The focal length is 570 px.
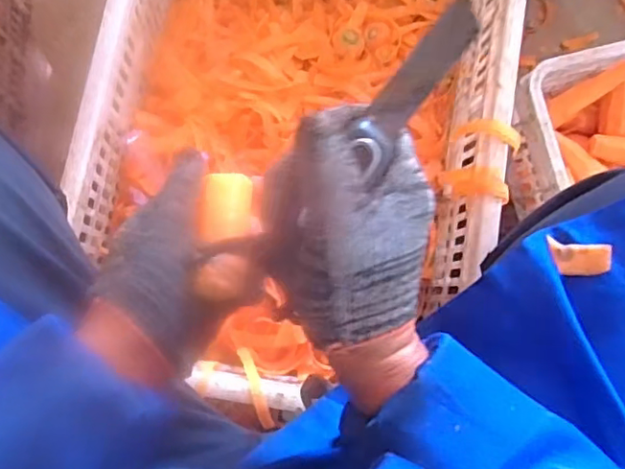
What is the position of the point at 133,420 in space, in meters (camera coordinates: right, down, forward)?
(-0.092, 0.093, 0.288)

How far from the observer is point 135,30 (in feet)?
1.983

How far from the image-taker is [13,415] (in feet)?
0.899

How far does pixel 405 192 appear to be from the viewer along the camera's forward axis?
286 millimetres

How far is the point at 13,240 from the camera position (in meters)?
0.350

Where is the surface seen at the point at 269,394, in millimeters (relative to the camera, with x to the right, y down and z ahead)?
(-41, 143, 521)

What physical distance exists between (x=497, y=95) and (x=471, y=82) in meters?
0.082

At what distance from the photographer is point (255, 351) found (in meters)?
0.608

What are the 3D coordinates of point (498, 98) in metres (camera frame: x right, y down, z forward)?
(0.189, -0.142, 0.594)

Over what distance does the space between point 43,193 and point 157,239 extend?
0.443 feet

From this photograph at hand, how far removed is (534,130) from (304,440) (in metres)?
0.452

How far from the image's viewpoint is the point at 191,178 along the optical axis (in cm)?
35.0

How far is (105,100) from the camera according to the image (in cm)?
54.3

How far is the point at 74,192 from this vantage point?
1.681ft

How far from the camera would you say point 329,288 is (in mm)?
274

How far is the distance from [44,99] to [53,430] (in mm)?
650
